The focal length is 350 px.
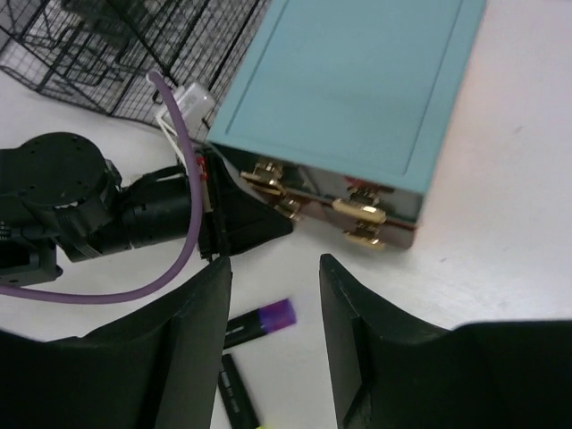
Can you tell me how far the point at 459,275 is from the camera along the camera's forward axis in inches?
12.66

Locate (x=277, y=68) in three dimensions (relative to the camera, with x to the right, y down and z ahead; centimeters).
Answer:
(-0.8, -11.3, 26.8)

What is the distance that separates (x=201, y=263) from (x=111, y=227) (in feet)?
0.44

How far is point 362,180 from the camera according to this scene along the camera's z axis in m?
0.23

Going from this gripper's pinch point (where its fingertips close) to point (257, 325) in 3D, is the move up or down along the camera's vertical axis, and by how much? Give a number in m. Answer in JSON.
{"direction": "down", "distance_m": 0.086}

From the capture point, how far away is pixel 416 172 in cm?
21.2

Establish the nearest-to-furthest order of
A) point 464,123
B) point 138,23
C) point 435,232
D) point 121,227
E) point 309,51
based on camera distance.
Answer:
point 309,51
point 121,227
point 435,232
point 464,123
point 138,23

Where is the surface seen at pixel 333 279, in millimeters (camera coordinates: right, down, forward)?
(14, 19, 111)

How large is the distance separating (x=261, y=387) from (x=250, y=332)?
2.13 inches

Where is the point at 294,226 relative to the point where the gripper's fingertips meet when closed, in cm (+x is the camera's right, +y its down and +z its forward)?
(1.2, -0.9, 23.1)

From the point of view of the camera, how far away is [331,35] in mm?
263

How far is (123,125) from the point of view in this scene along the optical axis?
1.648 feet

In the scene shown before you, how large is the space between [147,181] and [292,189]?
0.12 meters

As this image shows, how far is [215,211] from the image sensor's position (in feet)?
1.02

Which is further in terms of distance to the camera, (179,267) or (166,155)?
(166,155)

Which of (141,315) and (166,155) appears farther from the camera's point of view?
(166,155)

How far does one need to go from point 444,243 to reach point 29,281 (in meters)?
0.36

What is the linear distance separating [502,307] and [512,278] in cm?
2.8

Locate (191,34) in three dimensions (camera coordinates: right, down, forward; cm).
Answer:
(-14.3, -27.1, 52.0)

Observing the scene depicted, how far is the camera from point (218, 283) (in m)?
0.12

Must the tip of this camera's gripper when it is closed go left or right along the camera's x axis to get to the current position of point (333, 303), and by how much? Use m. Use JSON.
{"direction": "right", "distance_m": 0.017}

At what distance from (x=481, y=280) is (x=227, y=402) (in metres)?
0.26

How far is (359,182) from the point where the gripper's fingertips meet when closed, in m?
0.11

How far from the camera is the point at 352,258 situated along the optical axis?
0.35 metres

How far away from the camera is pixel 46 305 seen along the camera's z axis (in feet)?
1.46

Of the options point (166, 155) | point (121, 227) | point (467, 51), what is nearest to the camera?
point (467, 51)

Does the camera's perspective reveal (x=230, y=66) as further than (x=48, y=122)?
No
